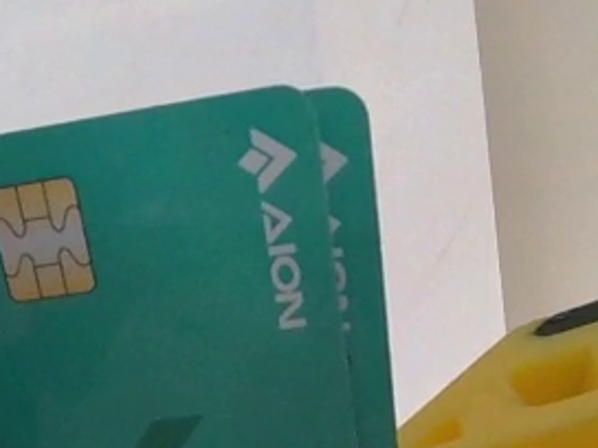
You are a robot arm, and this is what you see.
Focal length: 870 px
Depth estimate for pixel <67, 385>, please. Use cm. Leave out the unit. 8.0
What depth does the camera see pixel <115, 271> at? Use cm. Leave out the unit. 7.7
How far away from the viewer does pixel <517, 440> sit? Use cm. Leave out the unit. 8.8
closer one? pixel <238, 126> / pixel <588, 339> pixel <238, 126>
